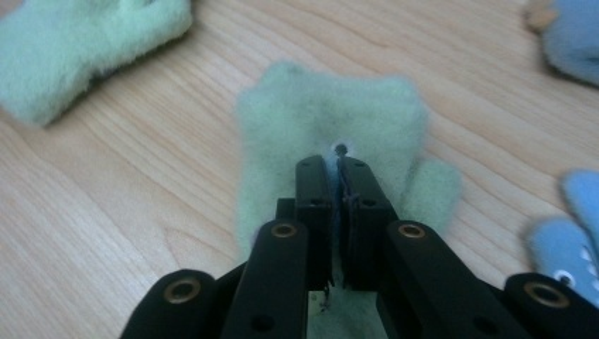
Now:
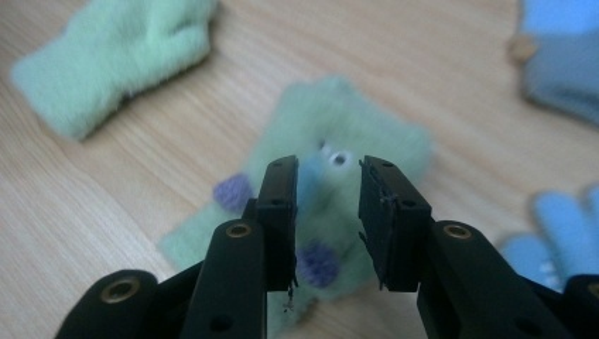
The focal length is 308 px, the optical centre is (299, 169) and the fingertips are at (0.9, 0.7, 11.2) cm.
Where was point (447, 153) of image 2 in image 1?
[462, 131]
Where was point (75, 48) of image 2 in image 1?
[35, 20]
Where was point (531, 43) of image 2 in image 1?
[551, 8]
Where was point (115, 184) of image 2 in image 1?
[85, 175]
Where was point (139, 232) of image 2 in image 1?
[114, 229]
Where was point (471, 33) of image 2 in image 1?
[482, 0]
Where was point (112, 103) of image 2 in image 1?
[79, 83]
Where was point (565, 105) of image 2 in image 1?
[592, 74]
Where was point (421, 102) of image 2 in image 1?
[431, 76]
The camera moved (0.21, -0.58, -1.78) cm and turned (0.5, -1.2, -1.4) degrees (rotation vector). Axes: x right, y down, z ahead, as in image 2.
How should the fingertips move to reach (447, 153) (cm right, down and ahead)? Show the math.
In image 1: (462, 131)
Lens distortion: small
With the camera's turn undone = (462, 131) rotated by (-0.5, 1.2, 1.4) degrees = (471, 137)
Parallax in x = 471 - 447 = 24 px
Pixels from centre = 471 - 299 = 172 px
Depth = (focal length * move right - pixels from centre * move ahead) / parallax = (308 * 0.21 - 172 * (-1.78)) / 24 = (64.68 - (-306.16)) / 24 = 370.84 / 24 = 15.5 cm
Right of the camera = (x - centre x) * depth / focal length = (447 - 299) * 15.5 / 308 = 7.4 cm
Down from the camera = (y - centre y) * depth / focal length = (153 - 169) * 15.5 / 308 = -0.8 cm
Offset = (right, down, depth) - fingertips = (7.4, -0.8, 15.5) - (0.9, 0.7, 11.2) = (6.5, -1.5, 4.3) cm
Between the fingers? no
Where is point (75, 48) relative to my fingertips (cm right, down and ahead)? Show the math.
In image 1: (35, 20)
Lens distortion: small
With the camera's turn undone = (35, 20) rotated by (-0.5, 1.2, 1.4) degrees = (51, 20)
Parallax in y = 20 - 48 = -28 px
Pixels from centre = 20 - 169 = -149 px
Depth = (focal length * move down - pixels from centre * move ahead) / parallax = (308 * (-0.58) - (-149) * (-1.78)) / (-28) = (-178.64 - 265.22) / (-28) = -443.86 / (-28) = 15.9 cm
Right of the camera = (x - centre x) * depth / focal length = (75 - 299) * 15.9 / 308 = -11.6 cm
Down from the camera = (y - centre y) * depth / focal length = (48 - 169) * 15.9 / 308 = -6.2 cm
Offset = (right, down, depth) - fingertips = (-11.6, -6.2, 15.9) - (0.9, 0.7, 11.2) = (-12.5, -6.9, 4.7) cm
Between the fingers? no
